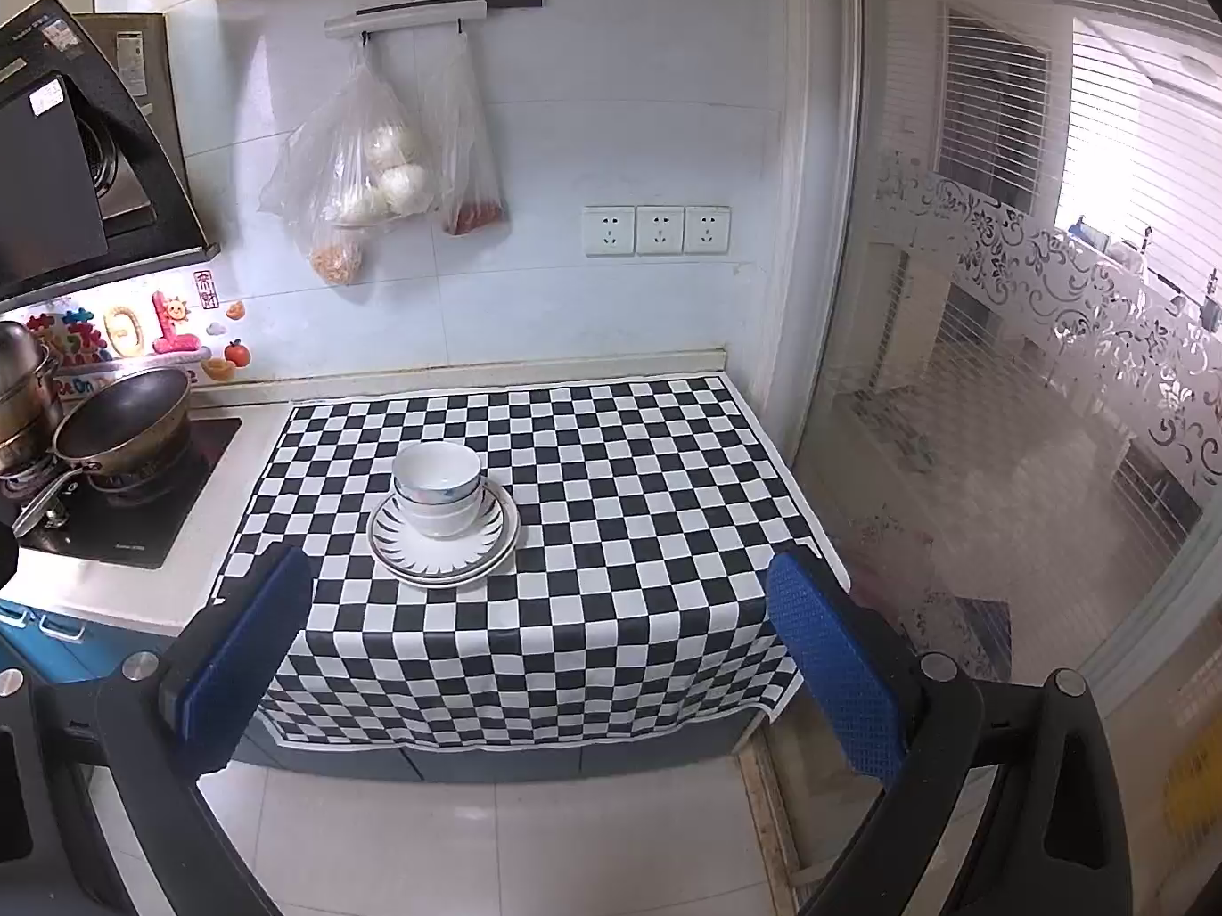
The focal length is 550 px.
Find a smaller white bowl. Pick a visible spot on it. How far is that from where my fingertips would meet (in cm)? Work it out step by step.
Where the fingertips would meet: at (542, 539), depth ≈ 12.9 cm
Smaller white bowl: at (454, 519), depth ≈ 68.5 cm
Ahead = object depth - fingertip depth = 68.5 - 12.9 = 55.6 cm
Right of the fingertips ≈ -10.9 cm
Down from the fingertips ≈ 13.1 cm
Straight-line distance = √(ahead² + right² + down²) = √(55.6² + (-10.9)² + 13.1²) = 58.2 cm
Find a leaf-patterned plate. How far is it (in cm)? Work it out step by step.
Location: (439, 563)
Edge pixels: (372, 548), (518, 526)
Size in pixels = √((518 - 372)² + (548 - 526)²) = 148 px
Actual size ≈ 19.8 cm
Depth = focal length · actual size / size in pixels = 550 · 19.8 / 148 = 73.6 cm
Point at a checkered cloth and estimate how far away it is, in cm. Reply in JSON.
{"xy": [657, 502], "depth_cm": 79.1}
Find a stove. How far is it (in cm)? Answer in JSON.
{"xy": [122, 519], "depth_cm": 75.3}
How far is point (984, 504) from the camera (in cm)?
48.4
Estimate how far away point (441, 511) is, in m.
0.669
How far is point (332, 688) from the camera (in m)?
0.644
